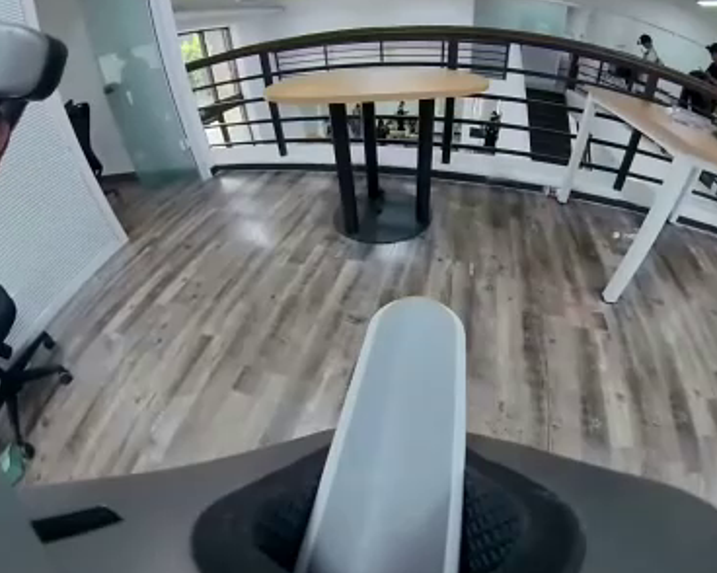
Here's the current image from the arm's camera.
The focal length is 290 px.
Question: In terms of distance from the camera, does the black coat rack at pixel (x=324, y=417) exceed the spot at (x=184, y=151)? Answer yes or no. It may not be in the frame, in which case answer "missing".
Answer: missing

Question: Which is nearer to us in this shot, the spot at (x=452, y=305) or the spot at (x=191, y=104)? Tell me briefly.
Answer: That's the spot at (x=452, y=305).

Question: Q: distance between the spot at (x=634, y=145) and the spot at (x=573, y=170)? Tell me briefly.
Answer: Close to 50cm.

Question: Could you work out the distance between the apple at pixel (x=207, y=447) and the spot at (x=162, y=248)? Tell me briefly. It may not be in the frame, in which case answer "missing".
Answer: missing

